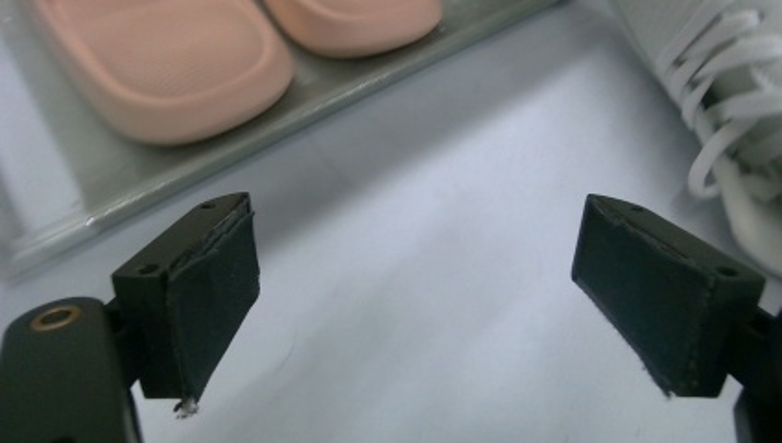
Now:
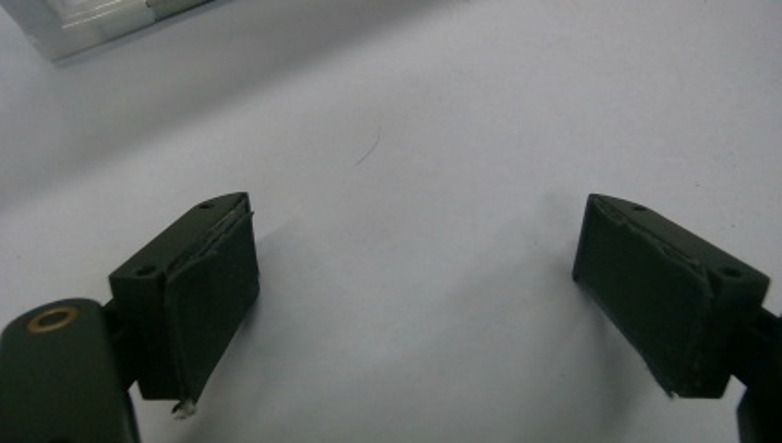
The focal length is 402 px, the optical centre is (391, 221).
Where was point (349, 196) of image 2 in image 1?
[269, 404]
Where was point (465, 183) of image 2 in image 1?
[367, 384]
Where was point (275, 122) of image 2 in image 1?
hidden
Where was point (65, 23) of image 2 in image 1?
[16, 253]
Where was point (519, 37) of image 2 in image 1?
[417, 231]
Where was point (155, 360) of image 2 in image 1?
on the gripper
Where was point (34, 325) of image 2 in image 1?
on the gripper
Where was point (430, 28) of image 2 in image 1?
[343, 225]
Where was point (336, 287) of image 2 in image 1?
out of view
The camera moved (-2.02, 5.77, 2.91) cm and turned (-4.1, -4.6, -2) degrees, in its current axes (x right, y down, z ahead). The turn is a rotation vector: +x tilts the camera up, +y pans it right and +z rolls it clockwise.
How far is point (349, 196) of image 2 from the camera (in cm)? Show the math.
Match in image 1: (269, 404)
Lens distortion: small
Without the rotation = (269, 404) rotated by (4.1, 4.6, 2) degrees = (301, 363)
Shift in y = 363 - 196 = 167 px
Pixels from centre = 363 - 221 = 142 px
Depth = (focal length × move down - pixels from centre × move ahead) / shift = (402 × 5.77 - 142 × 2.91) / 167 = (2319.54 - 413.22) / 167 = 1906.32 / 167 = 11.4 cm
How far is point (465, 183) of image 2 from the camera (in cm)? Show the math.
Match in image 1: (367, 384)
Lens distortion: small
Without the rotation = (367, 384) rotated by (4.1, 4.6, 2) degrees = (394, 351)
Shift in y = 351 - 183 = 168 px
Pixels from centre = 351 - 221 = 130 px
Depth = (focal length × move down - pixels from centre × move ahead) / shift = (402 × 5.77 - 130 × 2.91) / 168 = (2319.54 - 378.3) / 168 = 1941.24 / 168 = 11.6 cm
